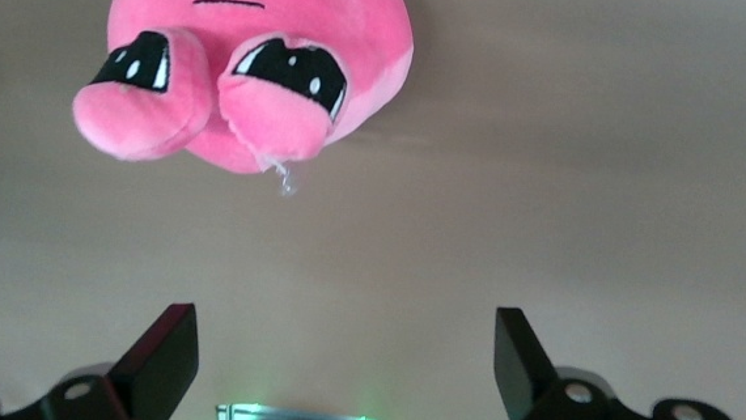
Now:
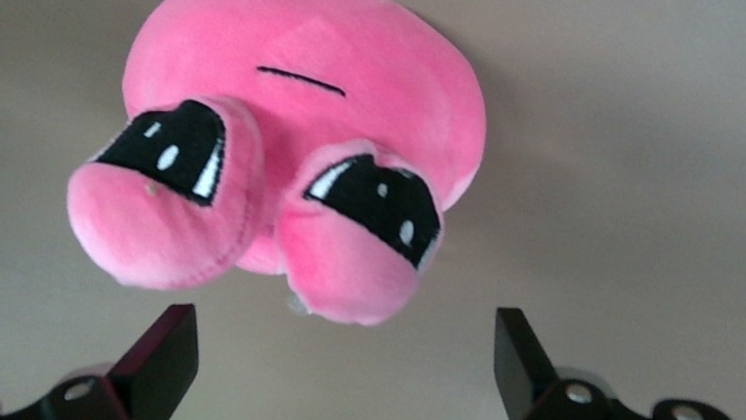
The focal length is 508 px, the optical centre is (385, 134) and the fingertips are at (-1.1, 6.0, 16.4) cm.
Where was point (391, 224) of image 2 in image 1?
[301, 81]
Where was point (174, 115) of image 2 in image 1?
[134, 43]
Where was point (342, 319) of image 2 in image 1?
[279, 154]
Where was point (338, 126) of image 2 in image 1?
[261, 29]
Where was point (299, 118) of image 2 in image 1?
[230, 30]
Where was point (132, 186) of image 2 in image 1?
[111, 90]
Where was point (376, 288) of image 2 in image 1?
[295, 124]
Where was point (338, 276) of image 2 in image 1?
[265, 120]
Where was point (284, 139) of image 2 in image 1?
[221, 47]
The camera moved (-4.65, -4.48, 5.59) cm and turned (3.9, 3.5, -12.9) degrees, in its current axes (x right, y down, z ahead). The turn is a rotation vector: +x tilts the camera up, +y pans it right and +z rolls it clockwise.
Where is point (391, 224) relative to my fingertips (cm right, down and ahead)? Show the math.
Match in image 1: (301, 81)
Lens distortion: small
Corrected for the turn = (301, 81) rotated by (-3.9, -3.5, 12.9) degrees = (280, 94)
Shift in y = 94 - 224 = -130 px
Pixels from centre = 94 - 134 = -40 px
Depth = (focal length × move down - pixels from centre × move ahead) / shift = (508 × (-4.48) - (-40) × 5.59) / (-130) = (-2275.84 - (-223.6)) / (-130) = -2052.24 / (-130) = 15.8 cm
Right of the camera = (x - centre x) × depth / focal length = (391 - 385) × 15.8 / 508 = 0.2 cm
Down from the camera = (y - centre y) × depth / focal length = (224 - 134) × 15.8 / 508 = 2.8 cm
Offset = (right, down, depth) - fingertips = (0.2, 2.8, 15.8) - (-1.1, 6.0, 16.4) = (1.3, -3.2, -0.6) cm
Between the fingers? no
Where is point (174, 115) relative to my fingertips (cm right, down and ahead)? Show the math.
Match in image 1: (134, 43)
Lens distortion: small
Corrected for the turn = (134, 43) rotated by (-3.9, -3.5, 12.9) degrees = (122, 18)
Shift in y = 18 - 115 = -97 px
Pixels from centre = 18 - 134 = -116 px
Depth = (focal length × move down - pixels from centre × move ahead) / shift = (508 × (-4.48) - (-116) × 5.59) / (-97) = (-2275.84 - (-648.44)) / (-97) = -1627.4 / (-97) = 16.8 cm
Right of the camera = (x - centre x) × depth / focal length = (174 - 385) × 16.8 / 508 = -7.0 cm
Down from the camera = (y - centre y) × depth / focal length = (115 - 134) × 16.8 / 508 = -0.6 cm
Offset = (right, down, depth) - fingertips = (-7.0, -0.6, 16.8) - (-1.1, 6.0, 16.4) = (-5.9, -6.6, 0.4) cm
Between the fingers? no
